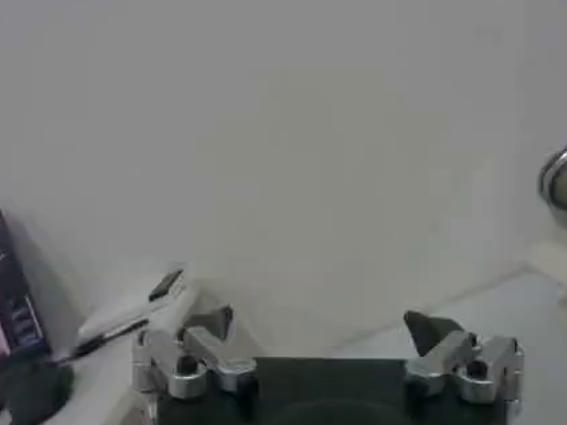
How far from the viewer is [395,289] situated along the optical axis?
0.683m

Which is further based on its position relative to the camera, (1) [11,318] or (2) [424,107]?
(1) [11,318]

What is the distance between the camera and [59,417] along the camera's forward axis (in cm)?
48.4

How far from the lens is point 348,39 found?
2.010 ft

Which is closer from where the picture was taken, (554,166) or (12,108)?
(554,166)

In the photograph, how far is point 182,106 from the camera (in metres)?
0.672

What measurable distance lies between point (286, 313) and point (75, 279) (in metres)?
0.368

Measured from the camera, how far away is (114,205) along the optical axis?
0.727m

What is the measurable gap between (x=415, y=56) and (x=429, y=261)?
0.301 m

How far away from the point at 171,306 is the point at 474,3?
23.35 inches

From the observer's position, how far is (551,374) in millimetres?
473

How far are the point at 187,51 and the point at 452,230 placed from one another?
1.555 ft

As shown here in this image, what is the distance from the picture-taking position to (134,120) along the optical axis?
0.690m

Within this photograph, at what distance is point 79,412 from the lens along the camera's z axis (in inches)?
18.60

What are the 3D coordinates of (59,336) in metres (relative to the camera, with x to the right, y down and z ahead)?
(-0.391, 0.216, 0.785)

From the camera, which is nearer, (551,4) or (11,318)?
(551,4)

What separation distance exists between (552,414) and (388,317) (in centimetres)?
28.6

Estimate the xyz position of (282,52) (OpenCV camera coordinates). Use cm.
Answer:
(0.0, -22.8, 63.1)

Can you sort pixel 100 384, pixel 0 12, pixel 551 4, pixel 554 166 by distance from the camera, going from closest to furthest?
pixel 554 166 → pixel 100 384 → pixel 551 4 → pixel 0 12

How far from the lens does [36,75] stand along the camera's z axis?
698 millimetres

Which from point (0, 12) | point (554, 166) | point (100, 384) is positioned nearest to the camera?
point (554, 166)

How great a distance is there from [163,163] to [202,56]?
17.3 cm

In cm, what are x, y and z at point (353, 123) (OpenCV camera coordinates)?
(10.3, -12.9, 63.9)
